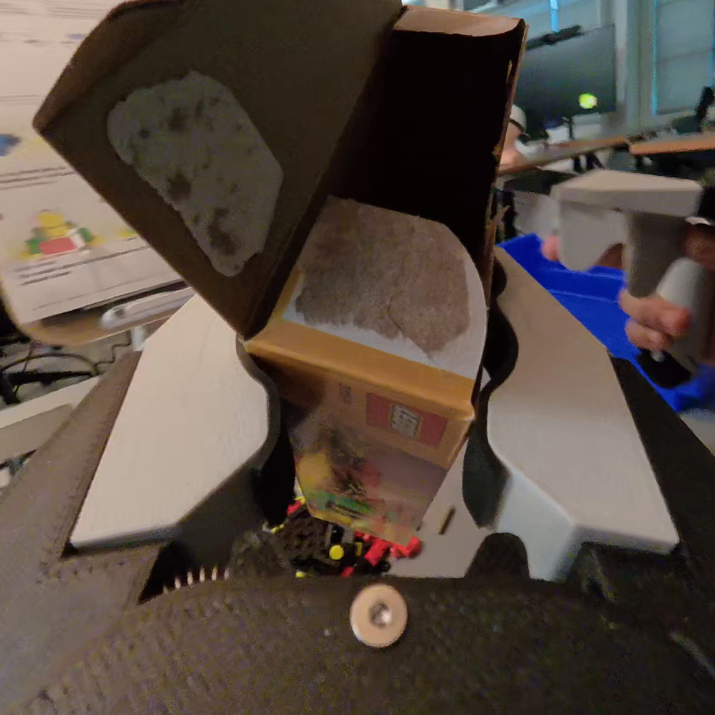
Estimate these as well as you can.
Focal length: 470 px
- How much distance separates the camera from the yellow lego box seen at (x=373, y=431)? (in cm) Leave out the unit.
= 9.5
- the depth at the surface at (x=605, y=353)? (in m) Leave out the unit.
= 0.089
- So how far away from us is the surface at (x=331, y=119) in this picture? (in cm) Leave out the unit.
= 8.8
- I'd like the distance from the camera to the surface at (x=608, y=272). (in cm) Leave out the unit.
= 55.3
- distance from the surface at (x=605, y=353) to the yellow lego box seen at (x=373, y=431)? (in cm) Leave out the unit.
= 4.7
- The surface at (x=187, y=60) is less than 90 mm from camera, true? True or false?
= True
